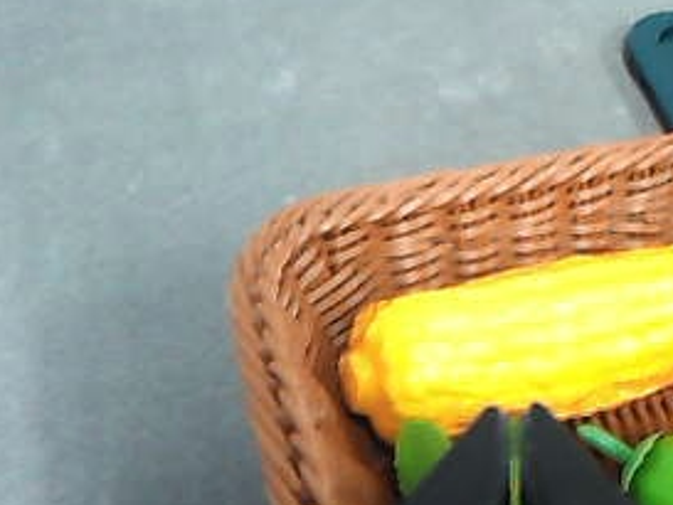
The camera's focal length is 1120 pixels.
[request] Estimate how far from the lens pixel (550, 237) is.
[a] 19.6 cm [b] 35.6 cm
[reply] [b] 35.6 cm
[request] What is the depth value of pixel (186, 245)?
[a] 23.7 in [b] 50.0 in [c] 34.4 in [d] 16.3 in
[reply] [d] 16.3 in
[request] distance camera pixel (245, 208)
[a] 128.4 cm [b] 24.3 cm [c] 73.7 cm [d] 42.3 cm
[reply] [d] 42.3 cm
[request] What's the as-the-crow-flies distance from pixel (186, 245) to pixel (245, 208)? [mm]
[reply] 26 mm
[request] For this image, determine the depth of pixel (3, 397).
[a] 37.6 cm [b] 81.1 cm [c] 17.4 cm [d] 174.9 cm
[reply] [a] 37.6 cm
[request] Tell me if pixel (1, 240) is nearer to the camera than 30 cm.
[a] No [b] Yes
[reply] [a] No
